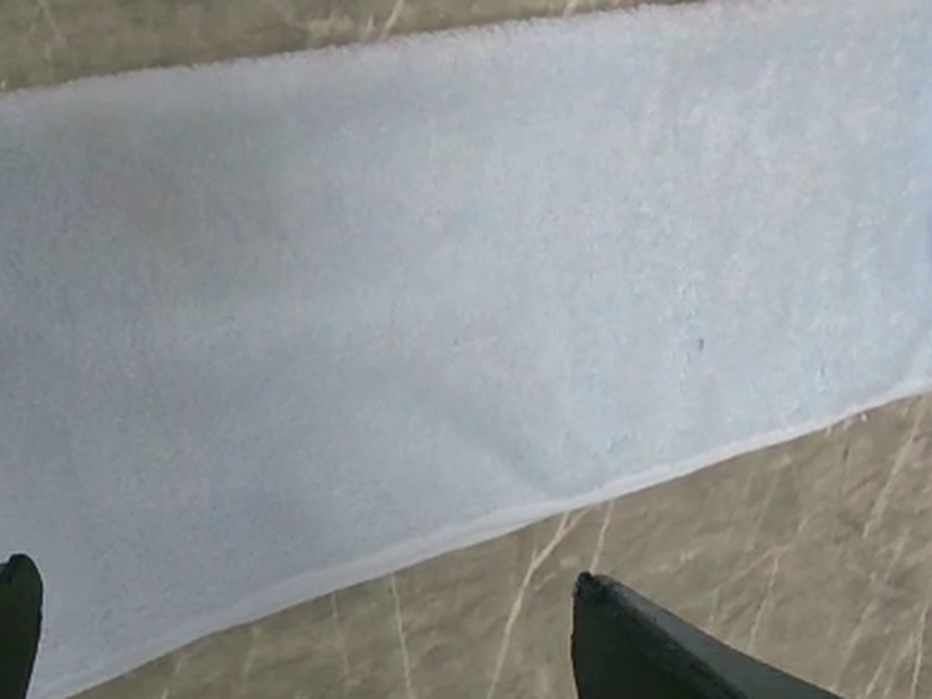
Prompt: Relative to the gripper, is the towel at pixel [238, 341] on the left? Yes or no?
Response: yes

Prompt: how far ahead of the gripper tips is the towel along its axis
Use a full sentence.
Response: In the gripper's forward direction, the gap from the tips to the towel measures 127 mm.

